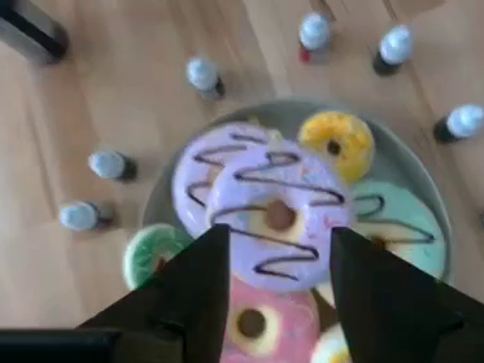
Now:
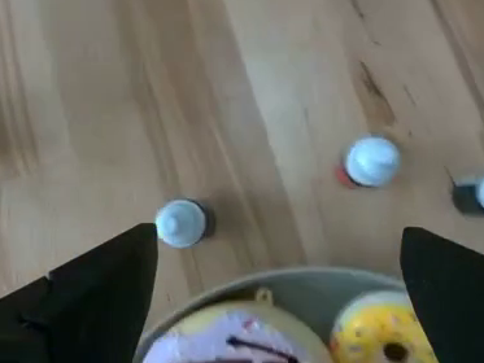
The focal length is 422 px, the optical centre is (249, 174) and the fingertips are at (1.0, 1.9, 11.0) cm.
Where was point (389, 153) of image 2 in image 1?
[324, 22]
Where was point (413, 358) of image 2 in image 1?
[342, 146]
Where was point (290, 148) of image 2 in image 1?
[270, 44]
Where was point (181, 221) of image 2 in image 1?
[200, 71]
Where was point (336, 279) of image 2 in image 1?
[298, 108]
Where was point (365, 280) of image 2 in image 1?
[314, 104]
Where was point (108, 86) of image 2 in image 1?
[153, 10]
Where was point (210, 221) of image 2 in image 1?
[220, 83]
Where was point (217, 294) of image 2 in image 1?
[225, 117]
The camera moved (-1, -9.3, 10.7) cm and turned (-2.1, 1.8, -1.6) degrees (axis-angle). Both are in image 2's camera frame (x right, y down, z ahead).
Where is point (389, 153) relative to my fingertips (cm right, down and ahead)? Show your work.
In image 1: (324, 22)
Lens distortion: small
Corrected for the turn = (324, 22) rotated by (2.1, -1.8, 1.6) degrees = (316, 7)
Shift in y = 7 - 153 = -146 px
Pixels from centre = 7 - 174 = -167 px
Depth = (focal length * move down - pixels from centre * move ahead) / shift = (422 * (-9.3) - (-167) * 10.7) / (-146) = (-3924.6 - (-1786.9)) / (-146) = -2137.7 / (-146) = 14.6 cm
Right of the camera = (x - centre x) * depth / focal length = (389 - 249) * 14.6 / 422 = 4.8 cm
Down from the camera = (y - centre y) * depth / focal length = (153 - 174) * 14.6 / 422 = -0.7 cm
Offset = (right, down, depth) - fingertips = (4.8, -0.7, 14.6) - (1.0, 1.9, 11.0) = (3.8, -2.6, 3.6) cm
Between the fingers? no
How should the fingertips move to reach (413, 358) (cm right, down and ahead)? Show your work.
In image 1: (342, 146)
Lens distortion: small
Corrected for the turn = (342, 146) rotated by (2.1, -1.8, 1.6) degrees = (329, 133)
Shift in y = 133 - 358 = -225 px
Pixels from centre = 133 - 174 = -41 px
Depth = (focal length * move down - pixels from centre * move ahead) / shift = (422 * (-9.3) - (-41) * 10.7) / (-225) = (-3924.6 - (-438.7)) / (-225) = -3485.9 / (-225) = 15.5 cm
Right of the camera = (x - centre x) * depth / focal length = (413 - 249) * 15.5 / 422 = 6.0 cm
Down from the camera = (y - centre y) * depth / focal length = (358 - 174) * 15.5 / 422 = 6.8 cm
Offset = (right, down, depth) - fingertips = (6.0, 6.8, 15.5) - (1.0, 1.9, 11.0) = (5.0, 4.9, 4.5) cm
Between the fingers? no
